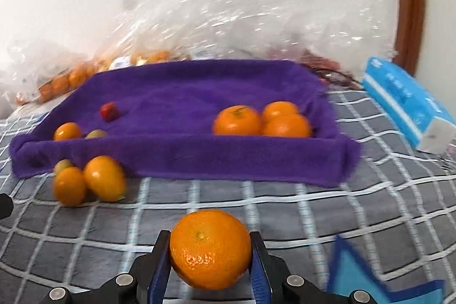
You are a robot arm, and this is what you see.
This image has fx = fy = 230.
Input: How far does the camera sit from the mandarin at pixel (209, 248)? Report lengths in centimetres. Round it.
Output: approximately 10 centimetres
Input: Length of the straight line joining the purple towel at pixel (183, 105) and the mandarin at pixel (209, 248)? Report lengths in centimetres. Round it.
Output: approximately 22 centimetres
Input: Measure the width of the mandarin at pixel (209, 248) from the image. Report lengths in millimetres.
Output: approximately 38 millimetres
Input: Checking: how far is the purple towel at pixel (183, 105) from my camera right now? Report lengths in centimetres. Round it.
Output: approximately 27 centimetres
